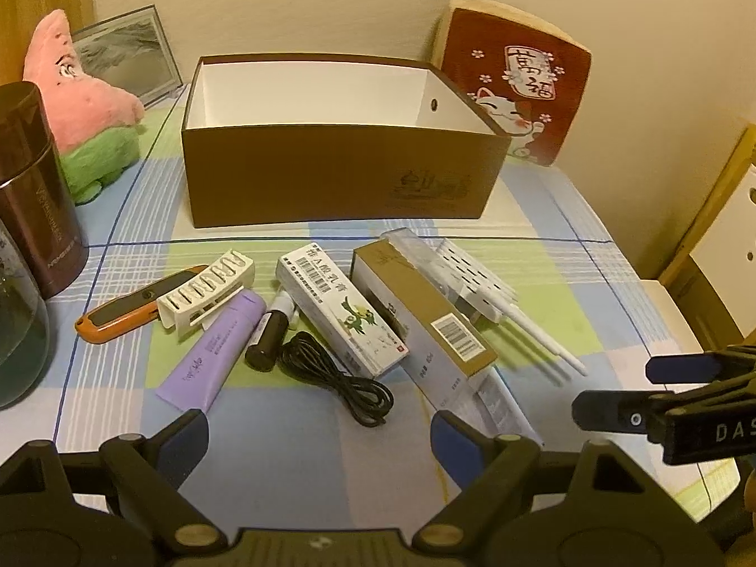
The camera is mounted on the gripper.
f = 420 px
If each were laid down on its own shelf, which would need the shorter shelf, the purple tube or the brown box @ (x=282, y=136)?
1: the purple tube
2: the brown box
1
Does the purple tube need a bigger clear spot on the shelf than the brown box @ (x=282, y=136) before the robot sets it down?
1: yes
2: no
2
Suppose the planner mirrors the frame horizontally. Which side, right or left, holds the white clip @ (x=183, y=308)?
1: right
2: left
1
